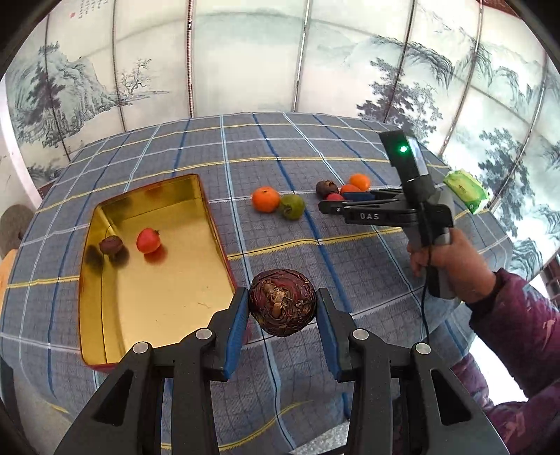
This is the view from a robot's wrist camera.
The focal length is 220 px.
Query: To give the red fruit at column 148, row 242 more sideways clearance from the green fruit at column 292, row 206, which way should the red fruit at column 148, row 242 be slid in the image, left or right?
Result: Left.
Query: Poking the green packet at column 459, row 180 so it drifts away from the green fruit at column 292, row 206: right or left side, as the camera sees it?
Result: Left.
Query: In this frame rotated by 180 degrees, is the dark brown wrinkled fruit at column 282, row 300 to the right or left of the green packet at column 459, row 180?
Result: Right.
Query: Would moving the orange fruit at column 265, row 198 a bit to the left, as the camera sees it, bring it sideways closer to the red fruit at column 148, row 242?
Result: Yes.
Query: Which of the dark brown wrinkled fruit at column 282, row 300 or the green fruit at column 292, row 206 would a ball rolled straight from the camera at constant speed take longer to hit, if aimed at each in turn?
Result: The green fruit.
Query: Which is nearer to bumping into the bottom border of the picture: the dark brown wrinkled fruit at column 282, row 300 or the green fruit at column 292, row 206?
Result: The dark brown wrinkled fruit.
